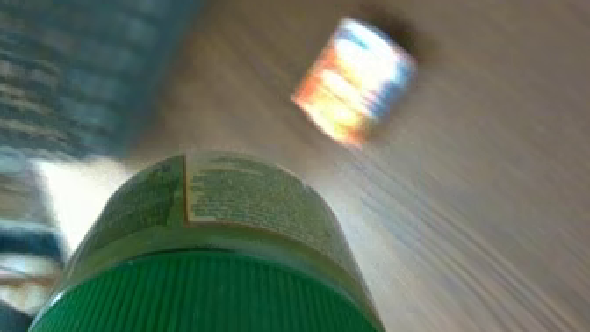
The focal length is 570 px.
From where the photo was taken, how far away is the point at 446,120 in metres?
0.40

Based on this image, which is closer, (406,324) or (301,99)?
(406,324)

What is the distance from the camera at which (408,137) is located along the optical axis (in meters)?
0.42

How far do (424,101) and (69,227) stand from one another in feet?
1.86

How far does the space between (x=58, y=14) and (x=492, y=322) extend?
1.543ft

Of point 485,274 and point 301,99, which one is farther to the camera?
point 301,99

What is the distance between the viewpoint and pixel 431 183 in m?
0.40

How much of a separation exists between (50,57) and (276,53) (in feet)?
0.79

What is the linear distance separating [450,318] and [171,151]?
36.5cm

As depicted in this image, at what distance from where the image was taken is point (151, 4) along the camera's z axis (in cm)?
60.9

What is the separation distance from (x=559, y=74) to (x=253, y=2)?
30.5cm

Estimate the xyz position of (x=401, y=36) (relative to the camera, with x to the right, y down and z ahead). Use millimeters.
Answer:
(74, -93, 442)

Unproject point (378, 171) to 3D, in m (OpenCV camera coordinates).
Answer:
(0.058, 0.005, 0.431)

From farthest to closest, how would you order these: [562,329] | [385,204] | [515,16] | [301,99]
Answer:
[301,99] > [385,204] > [515,16] > [562,329]

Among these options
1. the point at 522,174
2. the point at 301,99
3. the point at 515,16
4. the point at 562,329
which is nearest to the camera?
the point at 562,329

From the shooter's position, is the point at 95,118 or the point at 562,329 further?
the point at 95,118

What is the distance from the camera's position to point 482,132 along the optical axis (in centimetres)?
38.4

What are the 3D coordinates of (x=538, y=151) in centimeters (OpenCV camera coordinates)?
(13.6, -0.7, 35.8)

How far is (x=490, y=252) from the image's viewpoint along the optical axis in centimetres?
36.3

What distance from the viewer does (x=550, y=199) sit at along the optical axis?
1.138 feet

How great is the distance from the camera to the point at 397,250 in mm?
407

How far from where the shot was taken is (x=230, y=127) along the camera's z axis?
0.56 m

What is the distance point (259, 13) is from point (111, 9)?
15.6 cm
